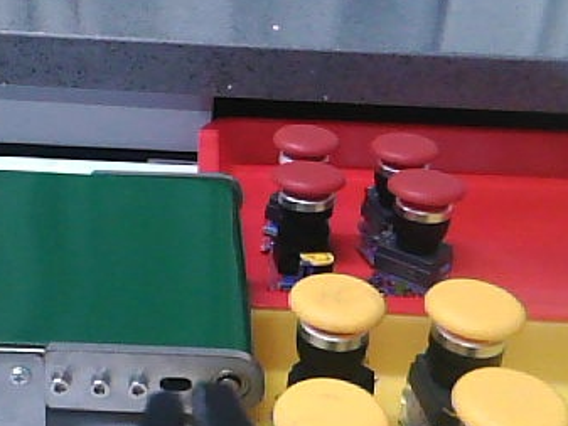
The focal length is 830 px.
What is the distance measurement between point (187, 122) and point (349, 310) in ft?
1.032

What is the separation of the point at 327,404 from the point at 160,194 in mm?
176

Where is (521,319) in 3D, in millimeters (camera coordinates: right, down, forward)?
(91, 41, 337)

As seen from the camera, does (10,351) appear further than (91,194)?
No

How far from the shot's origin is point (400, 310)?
0.416m

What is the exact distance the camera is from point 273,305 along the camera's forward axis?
1.339ft

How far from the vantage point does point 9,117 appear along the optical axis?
0.594 metres

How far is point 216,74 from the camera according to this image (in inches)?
22.79

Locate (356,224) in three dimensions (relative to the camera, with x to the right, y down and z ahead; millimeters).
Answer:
(47, 8, 549)

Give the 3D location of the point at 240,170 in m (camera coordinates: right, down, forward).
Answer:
(-0.032, -0.031, 0.609)

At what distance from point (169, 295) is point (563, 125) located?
0.406m

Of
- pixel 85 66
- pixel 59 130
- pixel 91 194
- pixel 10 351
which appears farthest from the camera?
pixel 59 130

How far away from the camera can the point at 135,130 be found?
1.997 ft

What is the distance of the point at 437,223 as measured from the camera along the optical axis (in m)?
0.434

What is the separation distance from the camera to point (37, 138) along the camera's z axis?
0.606 m

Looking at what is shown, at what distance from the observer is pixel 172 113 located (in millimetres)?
604

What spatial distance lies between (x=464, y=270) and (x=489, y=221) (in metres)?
0.071

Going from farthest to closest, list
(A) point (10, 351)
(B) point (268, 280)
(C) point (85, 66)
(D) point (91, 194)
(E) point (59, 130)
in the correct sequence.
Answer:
(E) point (59, 130), (C) point (85, 66), (B) point (268, 280), (D) point (91, 194), (A) point (10, 351)

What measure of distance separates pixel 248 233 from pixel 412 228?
12.5 cm

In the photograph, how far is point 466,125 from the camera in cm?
63.0

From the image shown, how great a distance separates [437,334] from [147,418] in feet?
0.837

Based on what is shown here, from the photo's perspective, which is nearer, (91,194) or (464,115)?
(91,194)

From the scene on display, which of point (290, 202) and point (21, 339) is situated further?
point (290, 202)
